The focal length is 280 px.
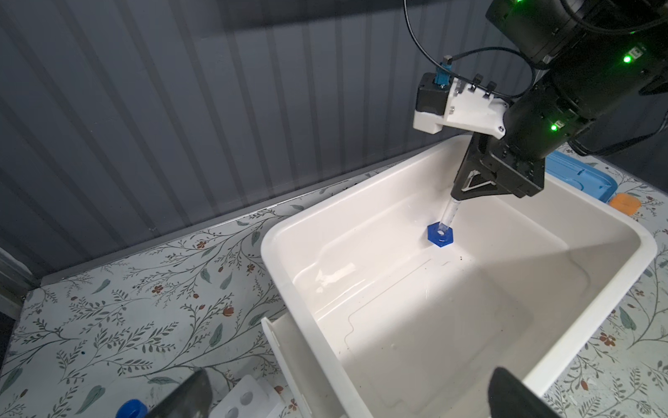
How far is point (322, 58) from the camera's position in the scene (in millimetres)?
491

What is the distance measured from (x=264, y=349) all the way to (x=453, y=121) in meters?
0.35

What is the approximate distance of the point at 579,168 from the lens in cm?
57.8

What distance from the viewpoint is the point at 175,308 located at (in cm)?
42.4

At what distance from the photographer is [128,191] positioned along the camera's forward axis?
487mm

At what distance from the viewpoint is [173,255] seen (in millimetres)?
496

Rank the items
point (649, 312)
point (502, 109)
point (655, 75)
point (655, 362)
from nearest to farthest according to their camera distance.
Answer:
point (655, 75)
point (502, 109)
point (655, 362)
point (649, 312)

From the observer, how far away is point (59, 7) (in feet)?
1.12

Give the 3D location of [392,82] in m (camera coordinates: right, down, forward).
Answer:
(0.120, -0.238, 0.574)

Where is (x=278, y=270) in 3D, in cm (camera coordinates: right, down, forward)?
(-4.8, 5.2, 24.9)

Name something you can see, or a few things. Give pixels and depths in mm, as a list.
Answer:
- white tube rack (234, 411): 288 mm

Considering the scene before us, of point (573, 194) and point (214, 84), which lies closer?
point (573, 194)

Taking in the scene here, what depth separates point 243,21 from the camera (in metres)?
0.42

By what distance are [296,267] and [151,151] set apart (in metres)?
0.32

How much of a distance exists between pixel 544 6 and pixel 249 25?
368 mm

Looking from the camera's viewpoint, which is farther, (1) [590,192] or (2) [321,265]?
(1) [590,192]

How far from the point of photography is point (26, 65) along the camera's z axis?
358mm

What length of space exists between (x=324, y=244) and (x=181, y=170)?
323mm
